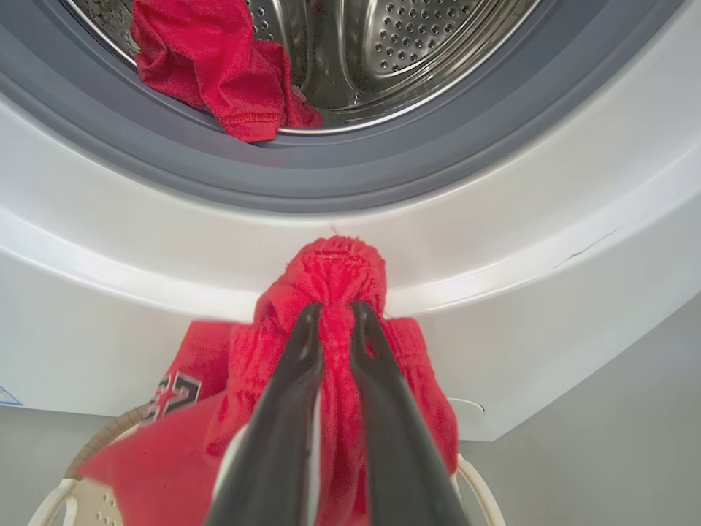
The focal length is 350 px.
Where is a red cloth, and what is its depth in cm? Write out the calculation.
Pixel: (220, 70)
Edge pixels: (139, 71), (290, 71)
Apparent size = 290 - 139 = 151 px
Physical size: about 8.9 cm
Depth = focal length * physical size / apparent size = 350 * 8.9 / 151 = 20.6 cm
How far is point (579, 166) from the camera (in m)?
0.174
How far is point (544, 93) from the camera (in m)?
0.149
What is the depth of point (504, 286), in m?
0.213
